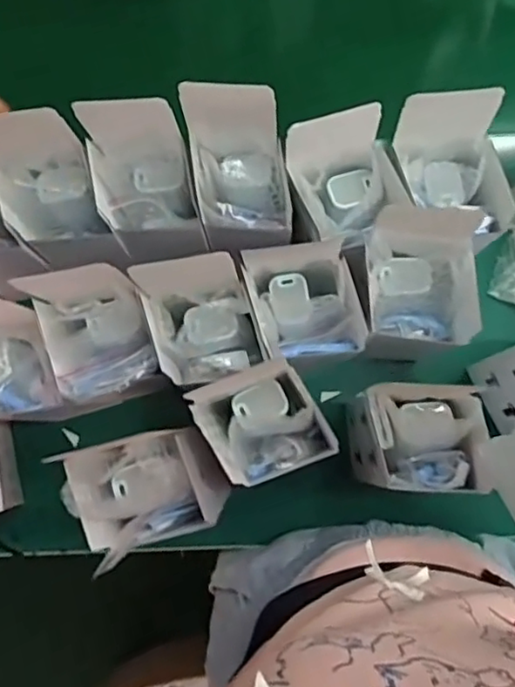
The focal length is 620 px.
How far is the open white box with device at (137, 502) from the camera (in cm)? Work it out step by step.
Edge pixels: (71, 513), (212, 455)
True size ≈ 10.8 cm
Size in pixels = √((212 - 71)² + (513 - 455)²) = 152 px
Depth = focal length · true size / size in pixels = 620 · 10.8 / 152 = 44.1 cm
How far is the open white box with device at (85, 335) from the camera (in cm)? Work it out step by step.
Edge pixels: (67, 269), (122, 400)
True size ≈ 10.7 cm
Size in pixels = √((122 - 67)² + (400 - 269)²) = 142 px
Depth = focal length · true size / size in pixels = 620 · 10.7 / 142 = 46.7 cm
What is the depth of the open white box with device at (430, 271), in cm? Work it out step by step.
Edge pixels: (411, 204), (411, 358)
True size ≈ 11.7 cm
Size in pixels = 358 - 204 = 154 px
Depth = focal length · true size / size in pixels = 620 · 11.7 / 154 = 47.1 cm
